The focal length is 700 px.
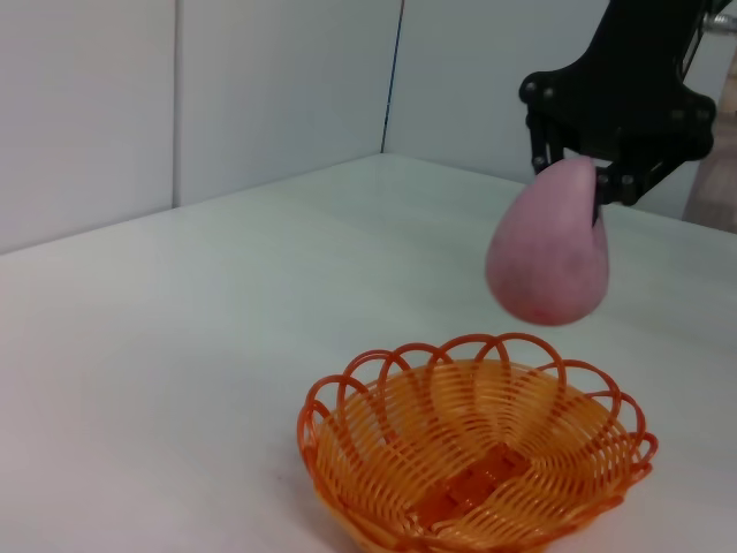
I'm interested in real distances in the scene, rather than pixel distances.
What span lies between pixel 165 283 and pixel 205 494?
0.771ft

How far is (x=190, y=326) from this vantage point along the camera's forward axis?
0.481 m

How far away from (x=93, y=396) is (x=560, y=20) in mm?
718

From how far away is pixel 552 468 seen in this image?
0.376 m

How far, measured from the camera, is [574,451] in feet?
1.242

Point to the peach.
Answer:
(551,248)

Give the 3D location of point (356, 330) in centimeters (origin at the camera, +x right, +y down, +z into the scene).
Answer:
(-0.3, 3.6, 50.3)

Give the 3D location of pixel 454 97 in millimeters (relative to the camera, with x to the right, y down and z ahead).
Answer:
(126, -247, 954)

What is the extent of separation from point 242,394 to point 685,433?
0.891ft

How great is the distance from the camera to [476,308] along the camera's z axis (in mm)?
560

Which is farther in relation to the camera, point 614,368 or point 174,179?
point 174,179

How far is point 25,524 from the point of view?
30.8 cm

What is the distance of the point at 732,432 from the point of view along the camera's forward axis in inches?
17.46

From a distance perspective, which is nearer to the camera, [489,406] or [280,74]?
[489,406]

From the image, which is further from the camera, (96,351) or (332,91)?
(332,91)

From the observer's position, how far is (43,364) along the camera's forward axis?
1.372 feet

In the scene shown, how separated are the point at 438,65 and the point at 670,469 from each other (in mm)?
680

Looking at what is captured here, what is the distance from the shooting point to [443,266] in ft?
2.080
